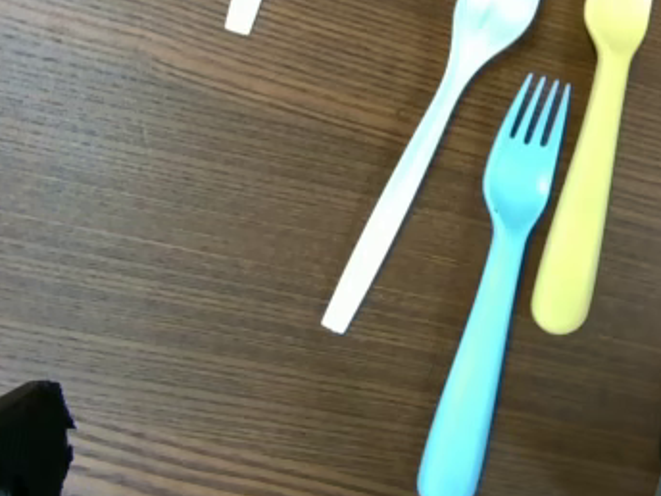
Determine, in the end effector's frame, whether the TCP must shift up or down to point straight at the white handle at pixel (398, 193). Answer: down
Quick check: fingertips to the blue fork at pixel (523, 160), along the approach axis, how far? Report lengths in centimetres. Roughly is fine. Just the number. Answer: 14
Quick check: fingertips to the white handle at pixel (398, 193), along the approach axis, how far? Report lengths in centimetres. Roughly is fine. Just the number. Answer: 13
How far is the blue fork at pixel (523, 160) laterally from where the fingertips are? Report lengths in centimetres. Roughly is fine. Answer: right by 6
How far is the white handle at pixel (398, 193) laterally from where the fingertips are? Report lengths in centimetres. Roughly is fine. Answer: right by 1
